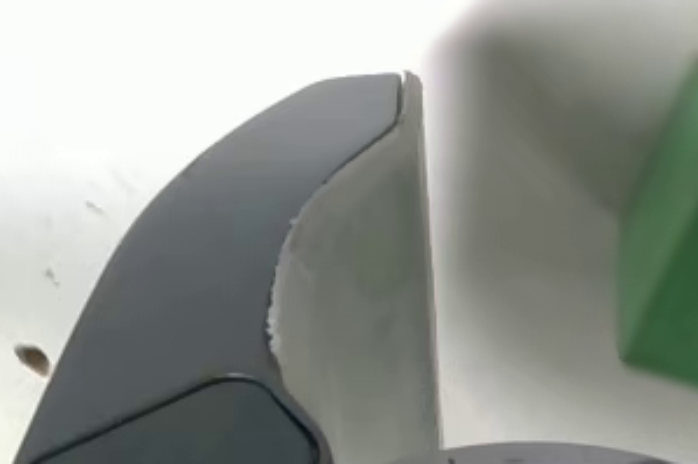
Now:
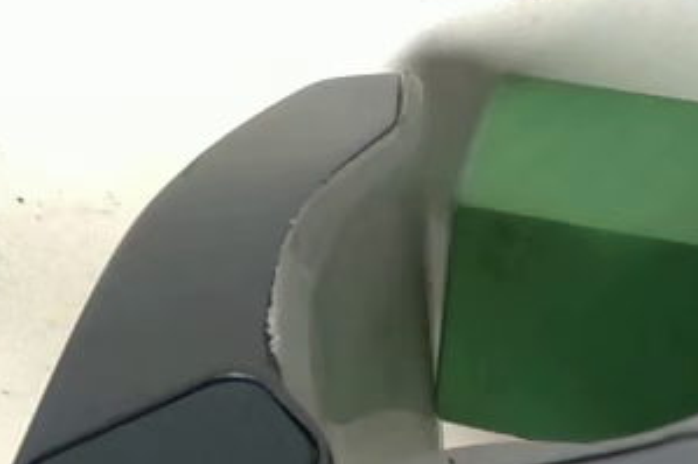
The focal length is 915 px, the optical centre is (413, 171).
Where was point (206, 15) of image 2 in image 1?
[328, 51]
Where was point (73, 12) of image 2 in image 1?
[202, 52]
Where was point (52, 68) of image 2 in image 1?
[178, 103]
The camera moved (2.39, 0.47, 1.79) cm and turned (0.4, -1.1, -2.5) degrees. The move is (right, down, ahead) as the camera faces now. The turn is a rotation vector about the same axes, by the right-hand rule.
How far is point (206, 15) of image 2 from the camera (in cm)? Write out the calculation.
Match in image 1: (328, 51)
Lens distortion: small
Without the rotation = (328, 51) rotated by (-0.4, 1.1, 2.5) degrees = (351, 54)
Shift in x = 351 − 206 = 145 px
Pixels from centre = 351 − 413 = -62 px
Depth = (focal length × move right − pixels from centre × move ahead) ÷ shift = (915 × 2.39 − (-62) × 1.79) ÷ 145 = (2186.85 − (-110.98)) ÷ 145 = 2297.83 ÷ 145 = 15.8 cm
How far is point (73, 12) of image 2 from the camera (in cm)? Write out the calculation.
Match in image 1: (202, 52)
Lens distortion: small
Without the rotation = (202, 52) rotated by (-0.4, 1.1, 2.5) degrees = (226, 50)
Shift in x = 226 − 73 = 153 px
Pixels from centre = 226 − 413 = -187 px
Depth = (focal length × move right − pixels from centre × move ahead) ÷ shift = (915 × 2.39 − (-187) × 1.79) ÷ 153 = (2186.85 − (-334.73)) ÷ 153 = 2521.58 ÷ 153 = 16.5 cm
